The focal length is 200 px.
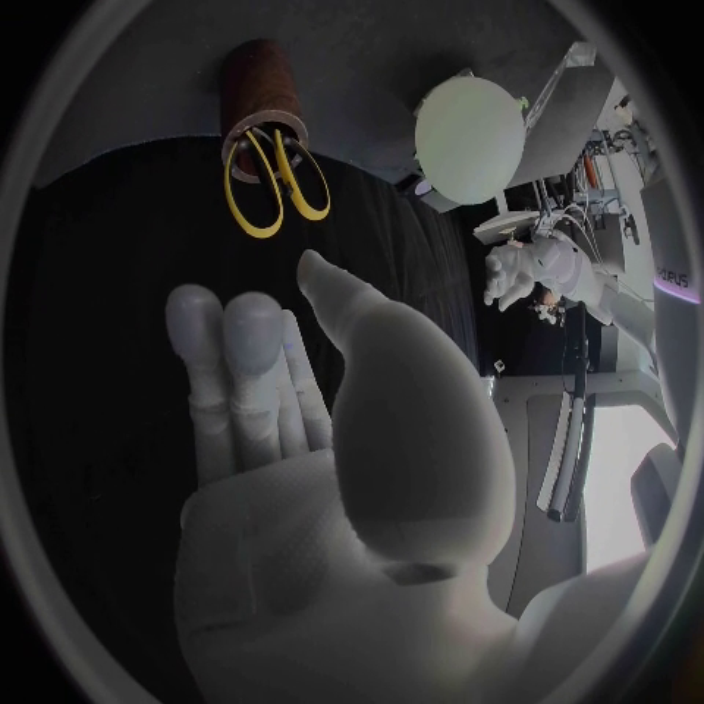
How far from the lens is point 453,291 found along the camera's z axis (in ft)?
5.730

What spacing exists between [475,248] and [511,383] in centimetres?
161.3

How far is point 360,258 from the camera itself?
30.72 inches

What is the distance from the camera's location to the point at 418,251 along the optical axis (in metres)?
1.186

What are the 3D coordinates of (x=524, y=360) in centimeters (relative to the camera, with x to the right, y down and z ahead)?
(258.1, 10.4, 218.5)

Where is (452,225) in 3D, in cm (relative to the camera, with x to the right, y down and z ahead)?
(120.8, -115.0, 189.3)

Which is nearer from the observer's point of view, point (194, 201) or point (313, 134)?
point (313, 134)

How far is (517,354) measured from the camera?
7.340 feet

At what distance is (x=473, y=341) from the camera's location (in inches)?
91.80

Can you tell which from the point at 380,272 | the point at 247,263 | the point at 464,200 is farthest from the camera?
the point at 380,272

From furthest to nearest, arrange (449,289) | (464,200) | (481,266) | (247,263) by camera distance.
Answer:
1. (481,266)
2. (449,289)
3. (247,263)
4. (464,200)

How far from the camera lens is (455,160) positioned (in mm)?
186

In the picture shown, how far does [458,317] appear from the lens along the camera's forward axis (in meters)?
1.819

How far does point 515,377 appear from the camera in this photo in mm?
2312

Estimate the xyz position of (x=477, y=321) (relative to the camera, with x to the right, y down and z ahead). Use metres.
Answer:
(1.915, -0.342, 2.513)

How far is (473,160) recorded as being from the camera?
171 millimetres

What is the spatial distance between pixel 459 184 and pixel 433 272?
1299 mm

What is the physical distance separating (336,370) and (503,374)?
301.0cm

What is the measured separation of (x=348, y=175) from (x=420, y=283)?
706 millimetres

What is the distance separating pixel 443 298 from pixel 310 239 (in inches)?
50.63

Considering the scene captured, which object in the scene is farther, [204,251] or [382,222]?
[382,222]

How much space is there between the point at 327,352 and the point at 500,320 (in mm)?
2774

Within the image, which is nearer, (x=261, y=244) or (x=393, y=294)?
(x=261, y=244)
